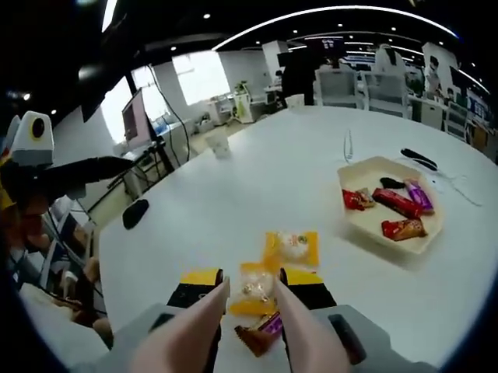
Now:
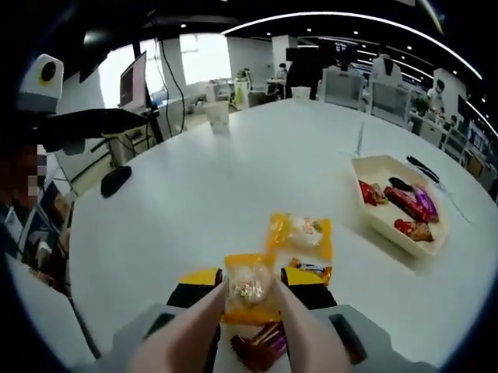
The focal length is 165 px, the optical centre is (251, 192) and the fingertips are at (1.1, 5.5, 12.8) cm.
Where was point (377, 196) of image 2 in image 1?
[363, 201]
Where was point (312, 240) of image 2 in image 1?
[298, 252]
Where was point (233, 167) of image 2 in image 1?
[234, 191]
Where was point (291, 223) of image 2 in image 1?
[280, 239]
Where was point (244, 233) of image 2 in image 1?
[245, 250]
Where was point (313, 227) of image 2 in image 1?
[299, 240]
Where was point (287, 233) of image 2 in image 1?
[277, 248]
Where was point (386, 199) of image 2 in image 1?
[374, 202]
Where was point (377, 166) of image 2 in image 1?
[367, 170]
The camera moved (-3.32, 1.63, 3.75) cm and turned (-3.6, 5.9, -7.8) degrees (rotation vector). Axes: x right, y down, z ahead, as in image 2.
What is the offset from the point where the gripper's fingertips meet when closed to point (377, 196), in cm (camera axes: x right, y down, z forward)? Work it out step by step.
In image 1: (363, 201)
Lens distortion: too large to triangulate
Depth by eye ≈ 18.5 cm
Right of the camera ≈ 17.9 cm
Down from the camera ≈ 0.5 cm
Offset = (right, down, depth) − fingertips = (17.9, 0.5, 18.5) − (1.1, 5.5, 12.8) = (16.8, -5.0, 5.7) cm
If I closed now, would that point be between the fingertips? no
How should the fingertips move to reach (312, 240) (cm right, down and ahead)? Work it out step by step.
In image 1: (298, 252)
Lens distortion: small
Without the rotation = (298, 252) rotated by (3.6, -5.9, 7.8) degrees = (272, 244)
Disparity in x = 272 − 312 = -40 px
Pixels from centre = 272 − 251 = 21 px
Depth = (focal length × move right − pixels from centre × move ahead) ÷ disparity = (165 × (-3.32) − 21 × 3.75) ÷ (-40) = (-547.8 − 78.75) ÷ (-40) = -626.55 ÷ (-40) = 15.7 cm
Right of the camera ≈ 6.3 cm
Down from the camera ≈ 4.9 cm
Offset = (right, down, depth) − fingertips = (6.3, 4.9, 15.7) − (1.1, 5.5, 12.8) = (5.2, -0.6, 2.9) cm
If I closed now, would that point be between the fingertips? no
